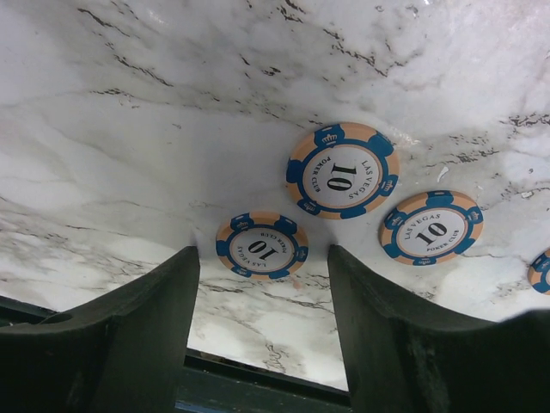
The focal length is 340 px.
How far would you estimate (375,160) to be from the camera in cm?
11.9

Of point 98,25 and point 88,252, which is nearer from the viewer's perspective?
point 98,25

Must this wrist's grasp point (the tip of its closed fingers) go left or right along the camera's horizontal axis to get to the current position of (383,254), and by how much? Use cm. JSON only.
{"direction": "right", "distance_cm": 5.4}

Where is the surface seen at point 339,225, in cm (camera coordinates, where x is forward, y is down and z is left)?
(14.0, 0.7, -2.6)

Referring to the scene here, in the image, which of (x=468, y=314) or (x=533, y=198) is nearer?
(x=533, y=198)

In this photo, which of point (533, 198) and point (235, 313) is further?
point (235, 313)

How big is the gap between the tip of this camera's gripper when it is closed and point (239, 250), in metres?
0.011

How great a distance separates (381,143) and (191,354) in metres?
0.184

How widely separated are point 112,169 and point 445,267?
14.9cm

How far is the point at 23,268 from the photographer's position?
0.539 ft

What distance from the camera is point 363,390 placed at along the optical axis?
8.9cm

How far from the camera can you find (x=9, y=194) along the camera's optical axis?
0.438 feet

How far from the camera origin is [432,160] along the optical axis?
0.119 m

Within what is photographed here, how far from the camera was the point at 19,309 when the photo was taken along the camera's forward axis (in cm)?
18.9

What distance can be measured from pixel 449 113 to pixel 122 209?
0.126 m

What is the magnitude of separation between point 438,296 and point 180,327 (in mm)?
128

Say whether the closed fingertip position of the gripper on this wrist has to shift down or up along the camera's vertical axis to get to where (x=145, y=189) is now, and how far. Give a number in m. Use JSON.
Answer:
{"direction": "up", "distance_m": 0.027}

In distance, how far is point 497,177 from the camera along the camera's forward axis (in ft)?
0.403

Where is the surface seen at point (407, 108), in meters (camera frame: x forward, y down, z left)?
(0.107, -0.032, -0.041)

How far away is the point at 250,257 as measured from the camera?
6.02 inches

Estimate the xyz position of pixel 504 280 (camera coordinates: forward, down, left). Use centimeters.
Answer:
(16.1, 3.4, -11.0)

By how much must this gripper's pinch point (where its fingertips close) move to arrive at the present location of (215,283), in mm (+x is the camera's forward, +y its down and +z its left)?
(18, 18, 25)

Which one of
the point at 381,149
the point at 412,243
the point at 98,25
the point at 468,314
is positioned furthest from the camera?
the point at 468,314

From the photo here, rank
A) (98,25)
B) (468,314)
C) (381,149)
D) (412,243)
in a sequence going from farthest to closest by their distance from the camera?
(468,314), (412,243), (381,149), (98,25)

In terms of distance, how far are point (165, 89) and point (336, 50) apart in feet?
0.174

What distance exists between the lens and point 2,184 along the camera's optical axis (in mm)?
130

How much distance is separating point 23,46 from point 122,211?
0.064 meters
